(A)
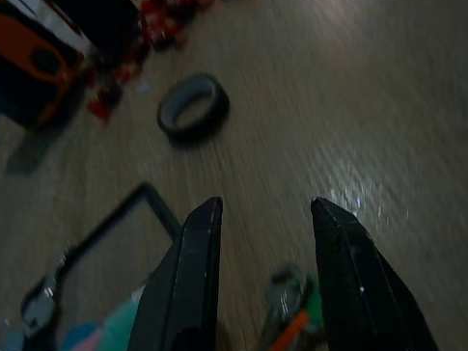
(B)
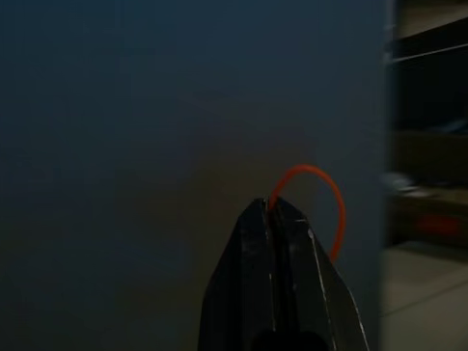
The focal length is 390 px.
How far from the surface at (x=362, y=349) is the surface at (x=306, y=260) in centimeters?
1.9 centimetres.

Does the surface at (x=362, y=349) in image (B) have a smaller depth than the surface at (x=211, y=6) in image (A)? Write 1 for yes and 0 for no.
1

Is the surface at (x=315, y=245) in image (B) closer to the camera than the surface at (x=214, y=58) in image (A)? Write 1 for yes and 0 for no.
1

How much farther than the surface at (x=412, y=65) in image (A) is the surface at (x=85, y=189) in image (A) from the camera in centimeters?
8.2 centimetres.

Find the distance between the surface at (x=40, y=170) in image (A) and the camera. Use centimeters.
30.9 centimetres.

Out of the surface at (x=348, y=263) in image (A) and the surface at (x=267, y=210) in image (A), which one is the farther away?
The surface at (x=267, y=210) in image (A).

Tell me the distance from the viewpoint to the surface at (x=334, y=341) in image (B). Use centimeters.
6.6 centimetres.

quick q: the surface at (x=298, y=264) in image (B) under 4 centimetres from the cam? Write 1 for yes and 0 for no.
0

